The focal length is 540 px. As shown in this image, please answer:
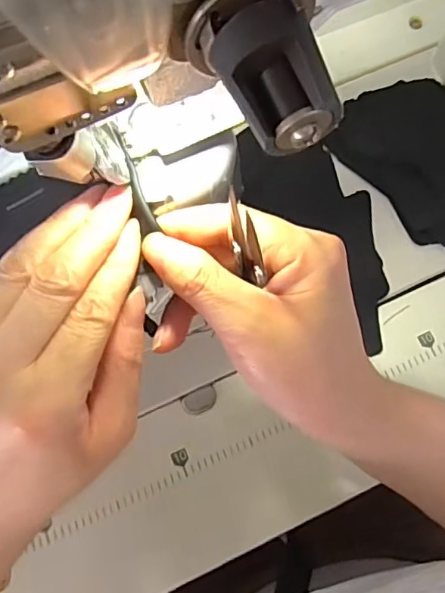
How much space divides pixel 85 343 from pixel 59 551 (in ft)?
0.773

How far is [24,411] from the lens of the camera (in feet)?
0.672

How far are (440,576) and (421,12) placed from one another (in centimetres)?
42.9

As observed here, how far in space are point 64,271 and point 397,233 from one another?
0.281m

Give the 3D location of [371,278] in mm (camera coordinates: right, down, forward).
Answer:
(116, -14, 410)

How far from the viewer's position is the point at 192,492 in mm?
390

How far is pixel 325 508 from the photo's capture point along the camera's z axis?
0.363 metres

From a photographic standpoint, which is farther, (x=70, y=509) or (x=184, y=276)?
(x=70, y=509)

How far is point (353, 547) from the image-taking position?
0.434m

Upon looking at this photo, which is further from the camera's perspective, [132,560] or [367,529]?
[367,529]

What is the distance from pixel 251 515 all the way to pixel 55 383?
0.223m

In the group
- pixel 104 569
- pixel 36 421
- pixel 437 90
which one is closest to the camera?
pixel 36 421

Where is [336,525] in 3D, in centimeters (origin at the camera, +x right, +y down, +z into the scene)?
(9.4, 18.7, 44.3)

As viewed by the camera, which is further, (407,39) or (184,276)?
(407,39)

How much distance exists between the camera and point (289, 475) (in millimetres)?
374

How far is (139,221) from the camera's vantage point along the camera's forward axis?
0.244 m

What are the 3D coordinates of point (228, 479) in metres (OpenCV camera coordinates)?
(0.006, 0.129, 0.387)

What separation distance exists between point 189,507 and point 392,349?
18.5 cm

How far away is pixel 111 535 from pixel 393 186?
328 mm

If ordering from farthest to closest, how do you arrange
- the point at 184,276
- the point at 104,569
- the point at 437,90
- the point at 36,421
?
the point at 437,90 > the point at 104,569 > the point at 184,276 > the point at 36,421

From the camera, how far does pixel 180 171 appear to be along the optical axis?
0.810 feet

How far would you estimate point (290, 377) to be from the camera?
0.223m

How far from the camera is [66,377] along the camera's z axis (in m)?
0.212
